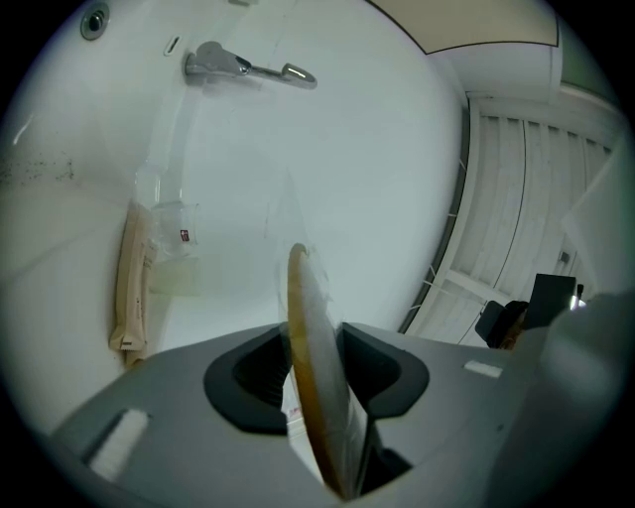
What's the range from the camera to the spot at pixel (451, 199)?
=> It's roughly 1.108 metres from the lens.
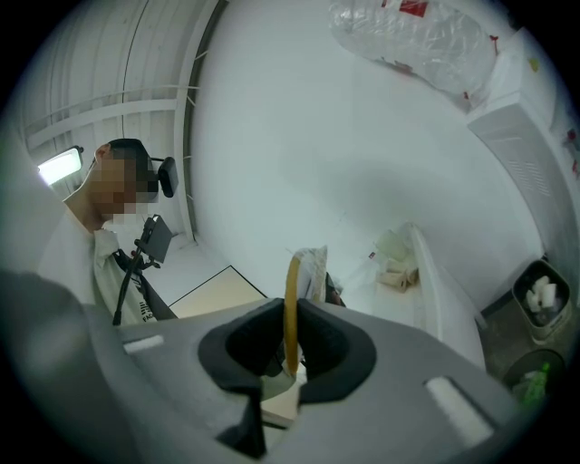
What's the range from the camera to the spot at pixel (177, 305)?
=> It's roughly 1.081 metres from the lens.
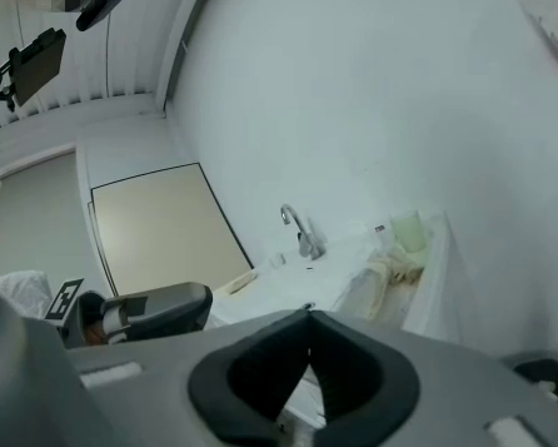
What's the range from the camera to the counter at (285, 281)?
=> It's roughly 0.786 metres from the lens.
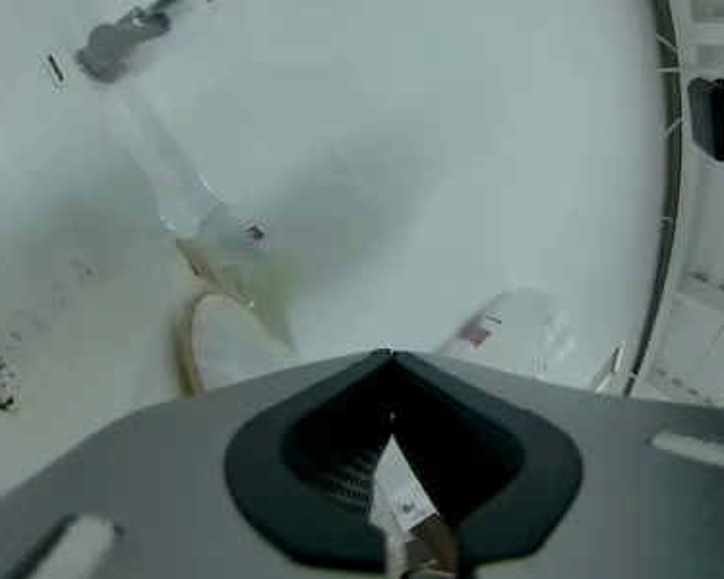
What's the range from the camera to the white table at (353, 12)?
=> It's roughly 0.351 metres from the lens.
